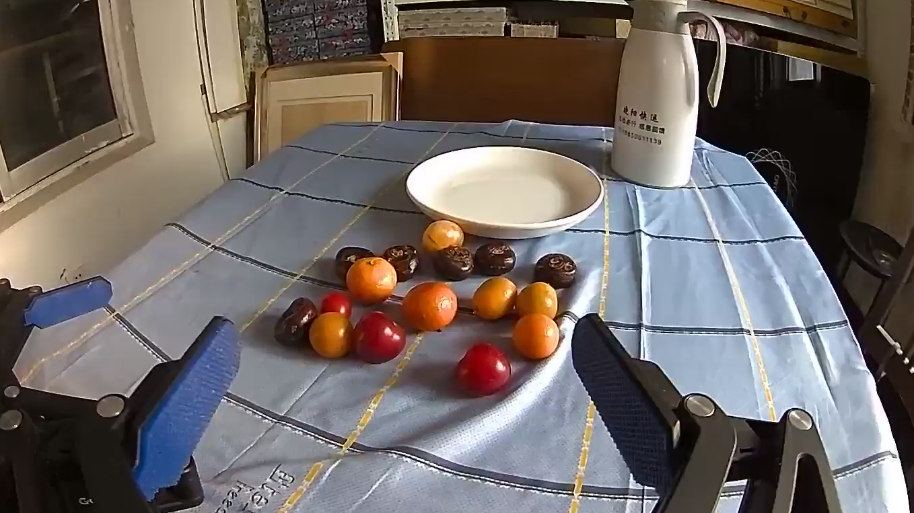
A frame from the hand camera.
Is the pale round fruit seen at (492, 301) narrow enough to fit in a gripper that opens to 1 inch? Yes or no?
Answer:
No
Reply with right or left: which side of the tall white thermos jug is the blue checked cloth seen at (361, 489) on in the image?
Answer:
Left
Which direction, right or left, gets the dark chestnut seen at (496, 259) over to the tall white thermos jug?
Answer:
Right
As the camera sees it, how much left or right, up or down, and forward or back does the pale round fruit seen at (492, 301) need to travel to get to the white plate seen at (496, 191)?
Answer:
2.0 inches to the right; 3.9 inches up; 9.0 inches forward
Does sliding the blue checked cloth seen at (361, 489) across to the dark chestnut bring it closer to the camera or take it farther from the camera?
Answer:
Farther
